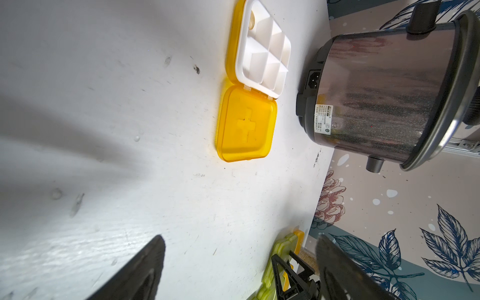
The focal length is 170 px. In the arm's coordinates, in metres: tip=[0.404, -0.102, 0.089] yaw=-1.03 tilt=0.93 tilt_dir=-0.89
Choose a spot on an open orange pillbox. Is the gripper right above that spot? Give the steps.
Open orange pillbox: at (246, 126)
Spot straight below the gripper: (168, 194)
Offset right in the picture ~ 0.103 m
Offset up in the picture ~ 0.032 m
Picture right, in the arm's axes = (cos(yaw), sin(yaw)) = (cos(-1.03), sin(-1.03)) = (0.515, -0.857)
Picture up, in the arm's axes = (-sin(yaw), cos(yaw)) = (0.857, 0.515)
Move = offset right * picture right + offset up * picture up = 0.103 * (0.515, -0.857) + 0.032 * (0.857, 0.515) = (0.080, -0.072) m
Goal = tip + move = (0.404, -0.102) + (0.080, -0.072) = (0.484, -0.174) m
Length of the move = sqrt(0.080**2 + (-0.072)**2) = 0.108 m
Lined up (within 0.02 m)? 0.108 >= 0.02, so no
